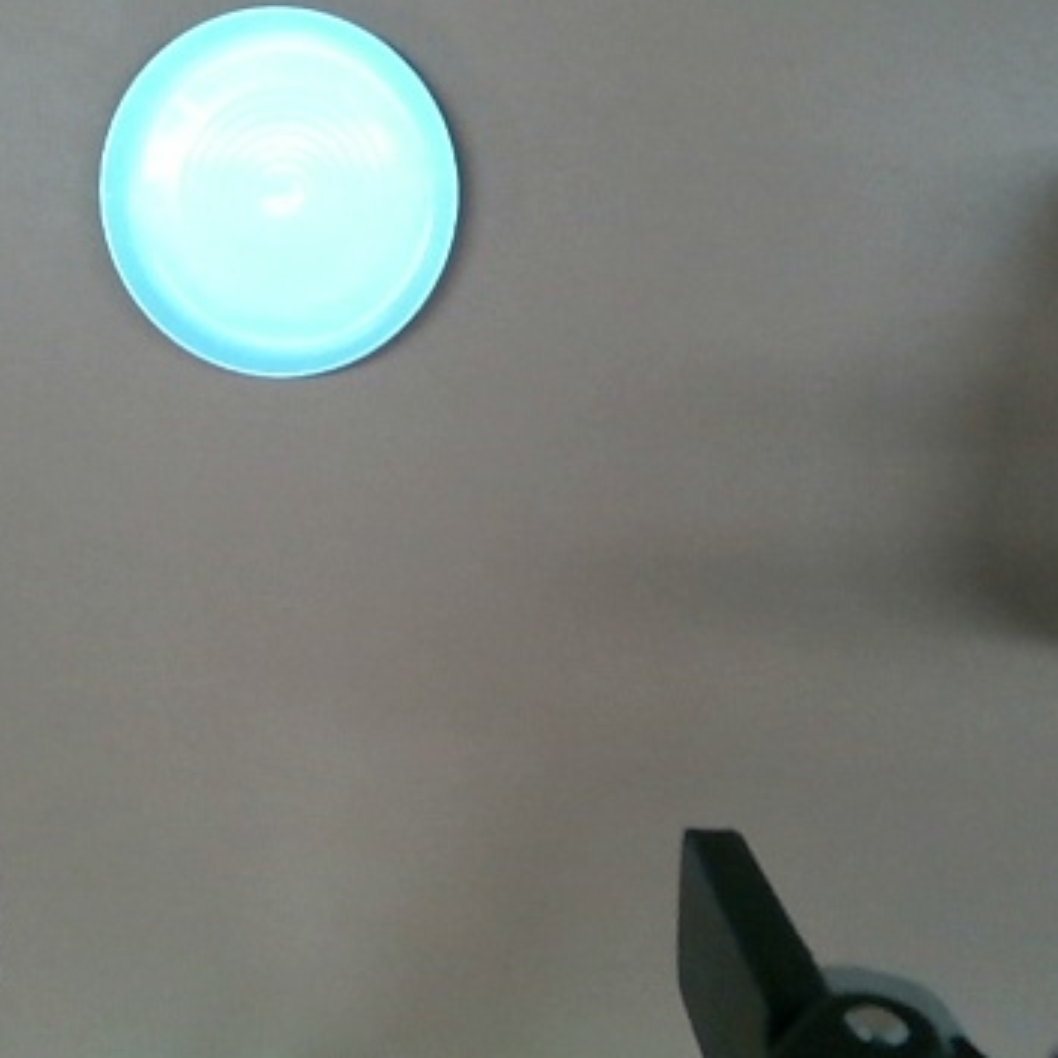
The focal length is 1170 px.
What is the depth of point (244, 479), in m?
0.64
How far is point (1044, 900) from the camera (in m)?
0.65
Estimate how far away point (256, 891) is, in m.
0.69
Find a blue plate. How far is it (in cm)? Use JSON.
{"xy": [275, 169], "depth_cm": 60.0}
